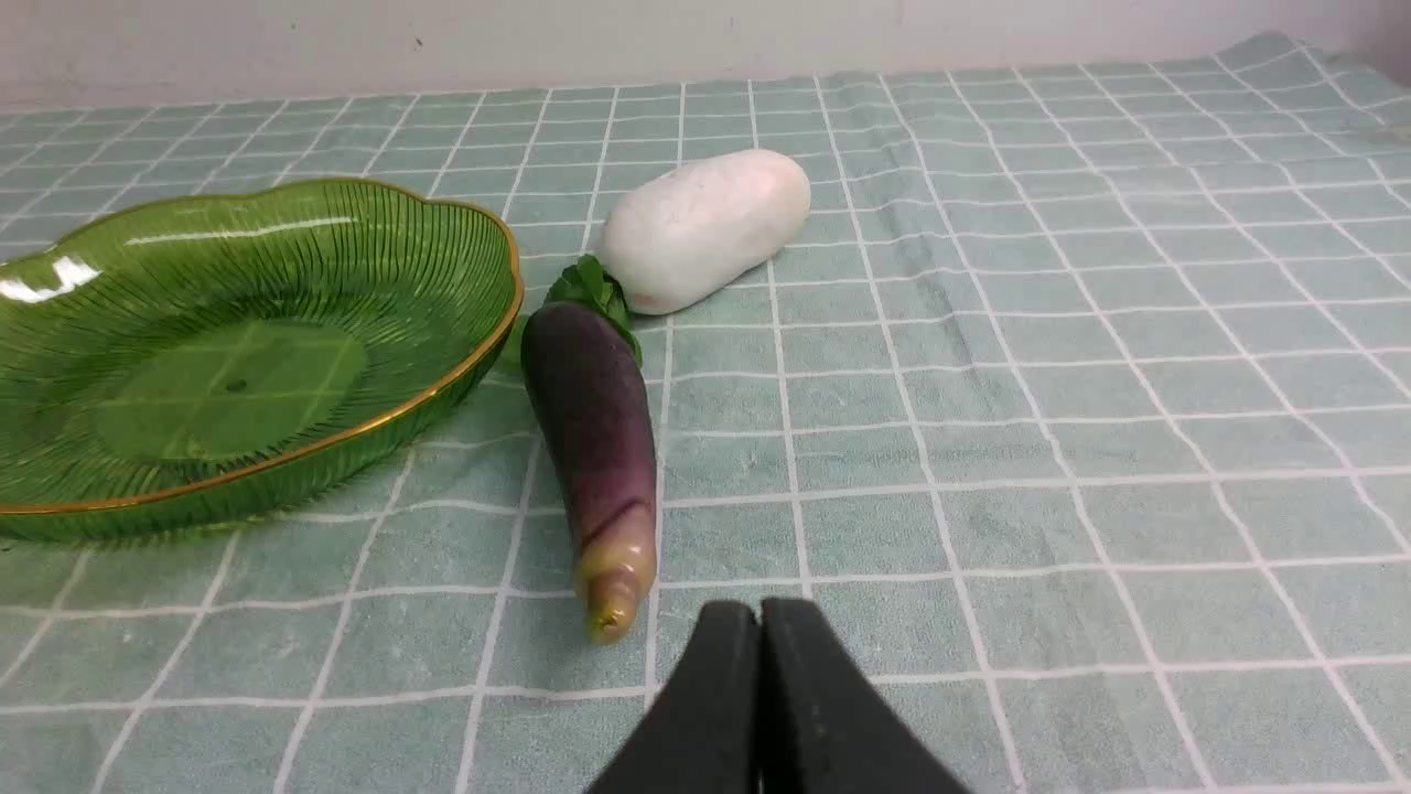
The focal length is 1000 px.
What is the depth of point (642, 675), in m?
0.289
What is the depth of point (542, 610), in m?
0.311
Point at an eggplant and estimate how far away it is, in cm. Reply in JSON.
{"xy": [601, 441], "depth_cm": 32.7}
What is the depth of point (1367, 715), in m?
0.270
